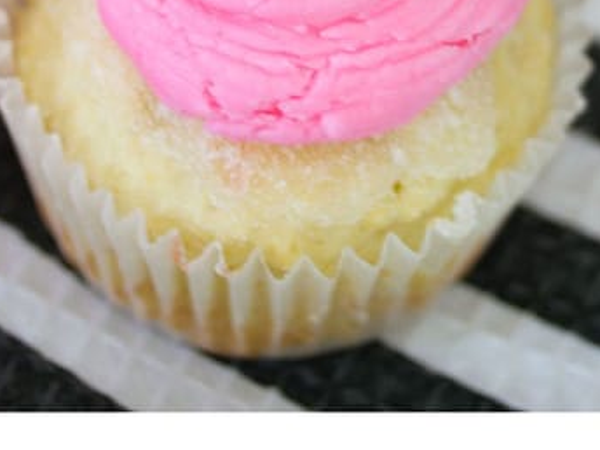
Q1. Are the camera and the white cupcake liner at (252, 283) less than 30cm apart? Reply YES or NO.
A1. NO

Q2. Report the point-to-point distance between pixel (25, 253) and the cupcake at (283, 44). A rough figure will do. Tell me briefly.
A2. Estimated: 7cm.

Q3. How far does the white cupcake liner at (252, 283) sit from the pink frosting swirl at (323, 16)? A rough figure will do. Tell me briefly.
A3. Estimated: 4cm.

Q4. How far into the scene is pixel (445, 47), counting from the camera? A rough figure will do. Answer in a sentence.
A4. The camera is 36cm from pixel (445, 47).

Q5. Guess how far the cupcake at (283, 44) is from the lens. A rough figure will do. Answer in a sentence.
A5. The camera is 36cm from the cupcake at (283, 44).

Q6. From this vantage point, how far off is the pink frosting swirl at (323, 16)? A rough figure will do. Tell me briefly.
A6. Approximately 36cm.

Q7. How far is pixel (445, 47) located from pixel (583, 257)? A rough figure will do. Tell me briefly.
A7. About 7cm, straight-line.

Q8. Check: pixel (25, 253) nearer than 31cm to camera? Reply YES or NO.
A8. NO

